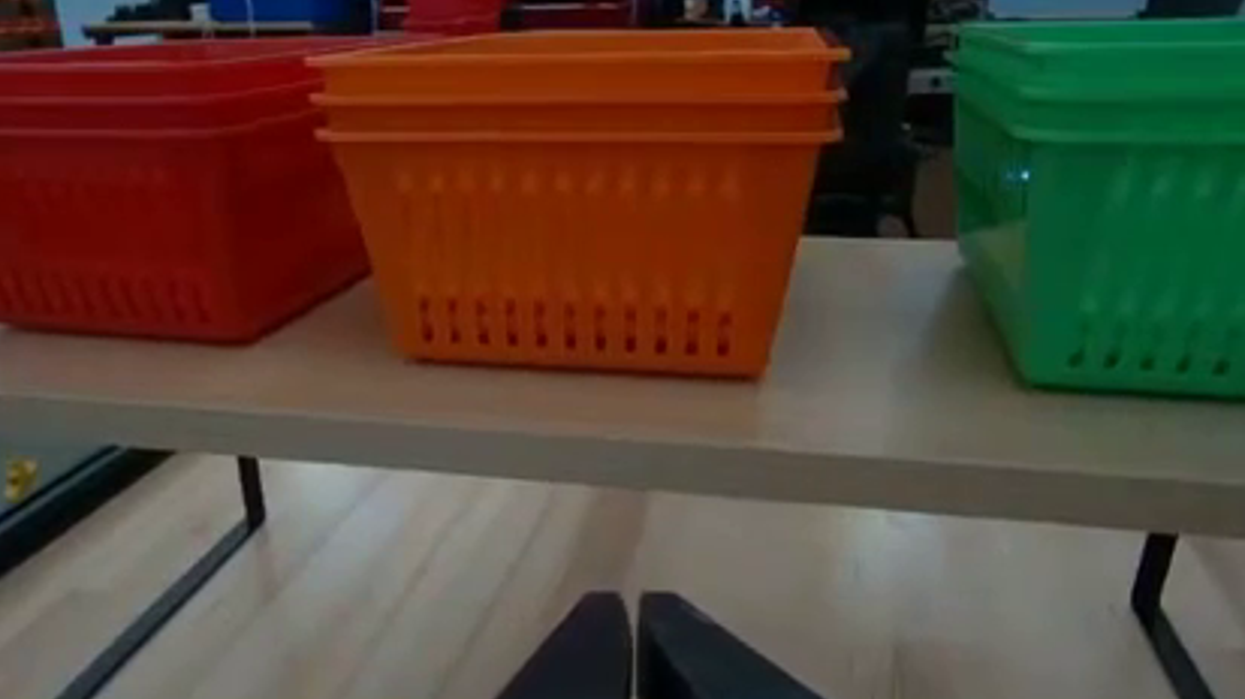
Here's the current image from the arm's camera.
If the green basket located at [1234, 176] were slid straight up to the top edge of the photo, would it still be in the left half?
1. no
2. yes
1. no
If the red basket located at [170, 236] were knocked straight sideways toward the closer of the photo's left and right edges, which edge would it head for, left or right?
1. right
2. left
2. left
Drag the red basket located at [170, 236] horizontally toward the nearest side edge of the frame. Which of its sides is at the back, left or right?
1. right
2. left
1. right
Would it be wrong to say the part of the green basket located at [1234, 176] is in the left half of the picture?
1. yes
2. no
1. yes
